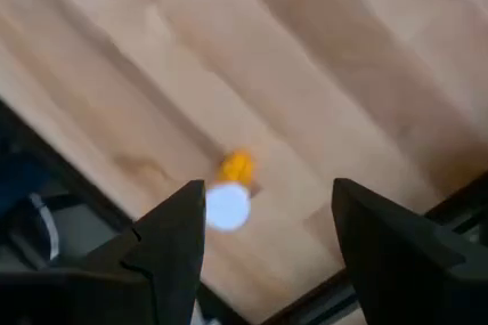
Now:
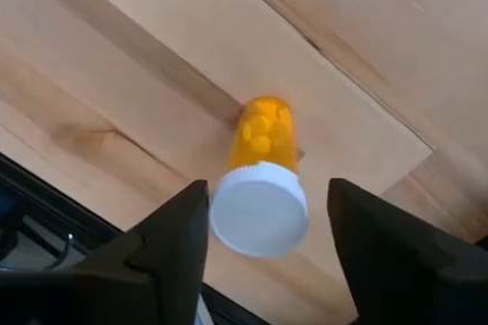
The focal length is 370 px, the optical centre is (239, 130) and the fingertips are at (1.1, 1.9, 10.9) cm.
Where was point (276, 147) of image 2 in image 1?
[244, 182]
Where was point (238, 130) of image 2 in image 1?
[222, 169]
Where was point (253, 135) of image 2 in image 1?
[231, 172]
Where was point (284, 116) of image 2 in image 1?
[250, 163]
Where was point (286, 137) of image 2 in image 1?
[251, 176]
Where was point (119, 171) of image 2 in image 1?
[148, 188]
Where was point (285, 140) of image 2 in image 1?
[250, 178]
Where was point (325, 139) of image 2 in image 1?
[273, 181]
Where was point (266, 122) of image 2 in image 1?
[237, 165]
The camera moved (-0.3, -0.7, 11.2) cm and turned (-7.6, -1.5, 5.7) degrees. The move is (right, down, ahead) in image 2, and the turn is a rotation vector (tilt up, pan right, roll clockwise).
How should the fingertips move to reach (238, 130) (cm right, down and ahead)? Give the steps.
In image 1: (222, 169)
Lens distortion: small, but the shift is too small to rely on once the turn is undone
Estimated depth ≈ 13.1 cm
Right of the camera = (x - centre x) · depth / focal length = (238 - 239) · 13.1 / 370 = 0.0 cm
Down from the camera = (y - centre y) · depth / focal length = (130 - 130) · 13.1 / 370 = 0.0 cm
Offset = (right, down, depth) - fingertips = (0.0, 0.0, 13.1) - (1.1, 1.9, 10.9) = (-1.1, -1.9, 2.2) cm
Would closing now pinch that exact spot? no
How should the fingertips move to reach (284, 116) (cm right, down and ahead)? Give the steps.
In image 1: (250, 163)
Lens distortion: small
With the camera's turn undone = (250, 163) rotated by (7.6, 1.5, -5.7) degrees = (260, 112)
Parallax in x = 260 - 284 = -24 px
Pixels from centre = 260 - 239 = 21 px
Depth = (focal length · move right - pixels from centre · move ahead) / parallax = (370 · (-0.3) - 21 · 11.2) / (-24) = (-111 - 235.2) / (-24) = -346.2 / (-24) = 14.4 cm
Right of the camera = (x - centre x) · depth / focal length = (284 - 239) · 14.4 / 370 = 1.8 cm
Down from the camera = (y - centre y) · depth / focal length = (116 - 130) · 14.4 / 370 = -0.5 cm
Offset = (right, down, depth) - fingertips = (1.8, -0.5, 14.4) - (1.1, 1.9, 10.9) = (0.7, -2.4, 3.5) cm
Would closing now pinch that exact spot? no
